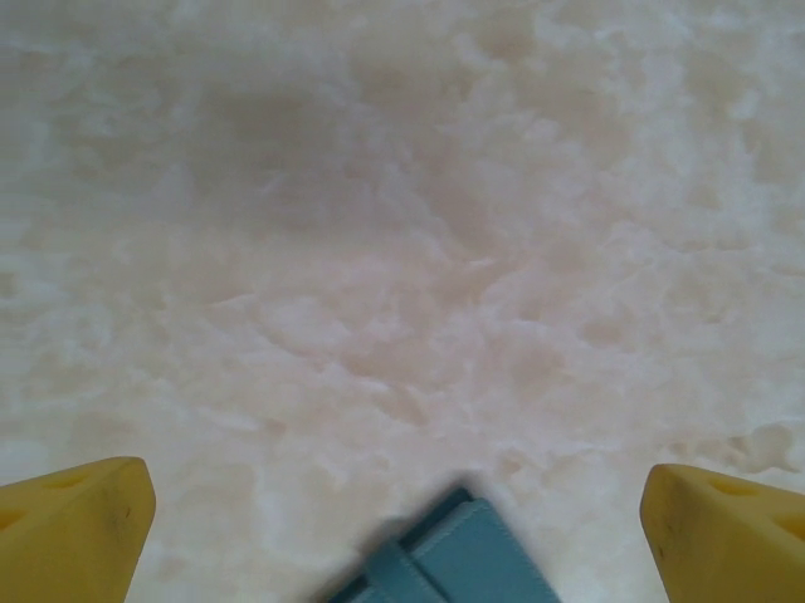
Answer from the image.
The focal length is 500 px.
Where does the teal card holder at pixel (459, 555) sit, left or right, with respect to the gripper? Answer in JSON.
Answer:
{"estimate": "right"}
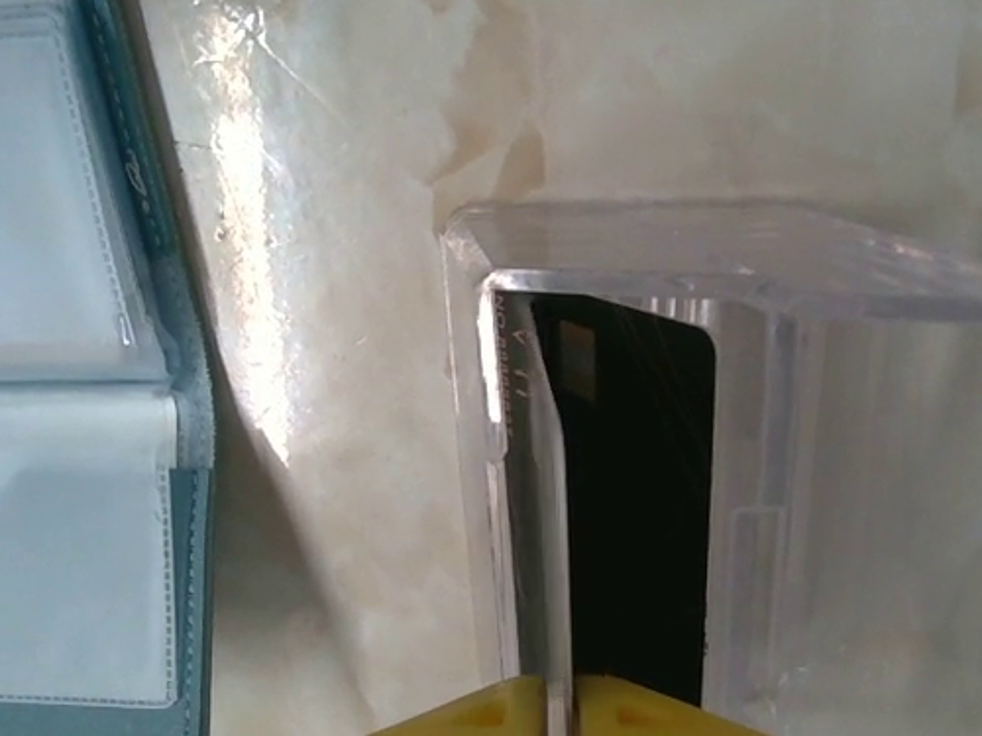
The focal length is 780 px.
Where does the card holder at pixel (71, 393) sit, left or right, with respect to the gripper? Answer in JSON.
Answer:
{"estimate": "left"}
